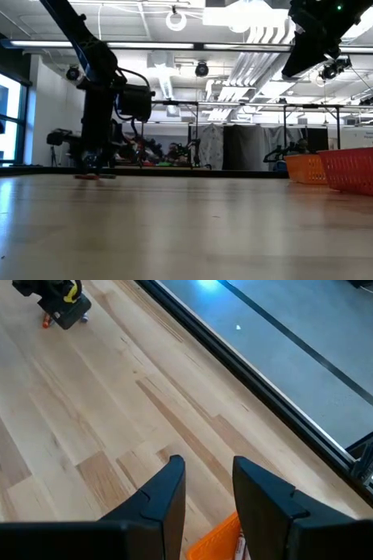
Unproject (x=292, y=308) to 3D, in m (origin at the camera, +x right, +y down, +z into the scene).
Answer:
(0.827, -0.872, 2.028)

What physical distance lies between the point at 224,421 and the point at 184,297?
180.2 cm

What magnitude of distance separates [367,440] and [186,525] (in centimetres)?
28.9

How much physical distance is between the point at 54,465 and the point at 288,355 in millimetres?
1737

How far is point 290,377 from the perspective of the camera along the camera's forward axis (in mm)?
1650

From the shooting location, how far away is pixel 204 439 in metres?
0.36

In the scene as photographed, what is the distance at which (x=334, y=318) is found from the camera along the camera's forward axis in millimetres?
2035

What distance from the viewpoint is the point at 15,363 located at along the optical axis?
0.39 meters

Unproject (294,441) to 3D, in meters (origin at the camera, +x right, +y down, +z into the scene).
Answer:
(0.158, 0.032, 0.378)

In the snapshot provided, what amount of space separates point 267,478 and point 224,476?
265 mm

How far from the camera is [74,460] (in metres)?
0.33

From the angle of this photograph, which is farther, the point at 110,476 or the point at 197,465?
the point at 197,465

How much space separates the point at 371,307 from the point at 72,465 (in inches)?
107.44

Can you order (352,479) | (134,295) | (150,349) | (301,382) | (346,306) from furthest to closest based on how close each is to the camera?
1. (346,306)
2. (301,382)
3. (134,295)
4. (150,349)
5. (352,479)

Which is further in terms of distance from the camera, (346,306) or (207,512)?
(346,306)

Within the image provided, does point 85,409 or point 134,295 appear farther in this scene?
point 134,295

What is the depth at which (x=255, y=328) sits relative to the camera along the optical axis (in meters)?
1.85

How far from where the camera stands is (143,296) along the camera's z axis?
50.2cm

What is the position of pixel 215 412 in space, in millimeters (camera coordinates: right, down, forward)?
(43, -11, 387)

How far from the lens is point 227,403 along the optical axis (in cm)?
39.9

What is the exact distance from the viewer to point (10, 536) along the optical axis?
0.03 meters

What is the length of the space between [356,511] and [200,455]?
0.22m

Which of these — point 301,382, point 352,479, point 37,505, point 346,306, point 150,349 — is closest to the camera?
point 37,505
